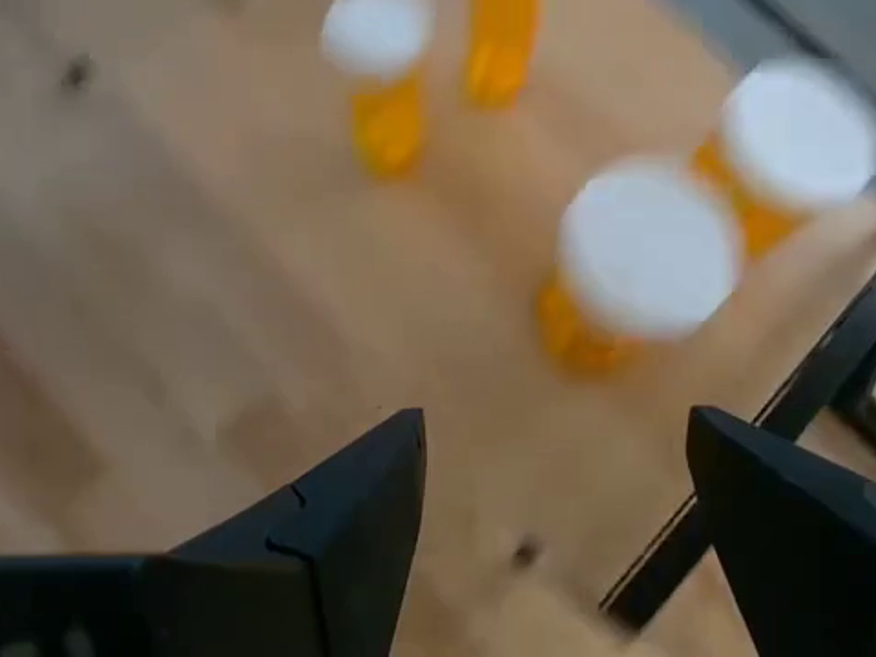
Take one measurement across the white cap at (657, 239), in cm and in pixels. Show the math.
Real span ≈ 5.1 cm
Edge pixels: (586, 312), (707, 190)
Span in pixels = √((707 − 586)² + (312 − 190)²) = 172 px
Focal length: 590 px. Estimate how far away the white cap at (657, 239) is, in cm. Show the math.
Distance from the camera = focal length × real span ÷ span in pixels = 590 × 5.1 ÷ 172 = 17.5 cm
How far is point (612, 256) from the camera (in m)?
0.165
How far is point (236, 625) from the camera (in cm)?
4.6
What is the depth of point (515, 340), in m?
0.353
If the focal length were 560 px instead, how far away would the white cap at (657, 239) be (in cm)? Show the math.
Distance from the camera = focal length × real span ÷ span in pixels = 560 × 5.1 ÷ 172 = 16.6 cm
